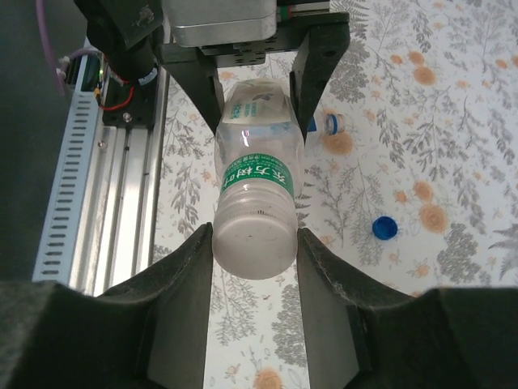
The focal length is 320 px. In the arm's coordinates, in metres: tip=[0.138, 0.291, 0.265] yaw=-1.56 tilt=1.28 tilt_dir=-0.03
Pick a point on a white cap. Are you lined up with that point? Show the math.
White cap: pixel (254, 237)
Spot straight below the gripper: (256, 234)
Gap right in the image ≈ -0.002 m
Gap up in the image ≈ -0.005 m
Image right, in the arm's axes = (cos(yaw), sin(yaw)) = (cos(-1.56), sin(-1.56)) = (0.011, -1.000)
Image up, in the arm's axes = (-sin(yaw), cos(yaw)) = (1.000, 0.011)
Move = gap right × image right + gap up × image up = -0.002 × (0.011, -1.000) + (-0.005) × (1.000, 0.011) = (-0.005, 0.002) m
New position = tip + move = (0.138, 0.291) + (-0.005, 0.002) = (0.133, 0.293) m
Length of the move = √((-0.005)² + 0.002²) = 0.005 m
Lined up (within 0.02 m)? 0.005 < 0.02, so yes
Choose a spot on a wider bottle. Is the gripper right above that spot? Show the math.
Wider bottle: pixel (260, 143)
Spot straight below the gripper: (256, 234)
Gap right in the image ≈ 0.003 m
Gap up in the image ≈ 0.058 m
Image right, in the arm's axes = (cos(yaw), sin(yaw)) = (cos(-1.56), sin(-1.56)) = (0.011, -1.000)
Image up, in the arm's axes = (-sin(yaw), cos(yaw)) = (1.000, 0.011)
Move = gap right × image right + gap up × image up = 0.003 × (0.011, -1.000) + 0.058 × (1.000, 0.011) = (0.058, -0.002) m
New position = tip + move = (0.138, 0.291) + (0.058, -0.002) = (0.196, 0.289) m
Length of the move = √(0.058² + (-0.002)²) = 0.058 m
Lined up (within 0.02 m)? 0.058 ≥ 0.02, so no
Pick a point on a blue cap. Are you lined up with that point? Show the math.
Blue cap: pixel (384, 226)
Spot straight below the gripper: (256, 234)
Gap right in the image ≈ 0.195 m
Gap up in the image ≈ 0.089 m
Image right, in the arm's axes = (cos(yaw), sin(yaw)) = (cos(-1.56), sin(-1.56)) = (0.011, -1.000)
Image up, in the arm's axes = (-sin(yaw), cos(yaw)) = (1.000, 0.011)
Move = gap right × image right + gap up × image up = 0.195 × (0.011, -1.000) + 0.089 × (1.000, 0.011) = (0.091, -0.194) m
New position = tip + move = (0.138, 0.291) + (0.091, -0.194) = (0.229, 0.097) m
Length of the move = √(0.091² + (-0.194)²) = 0.214 m
Lined up (within 0.02 m)? 0.214 ≥ 0.02, so no
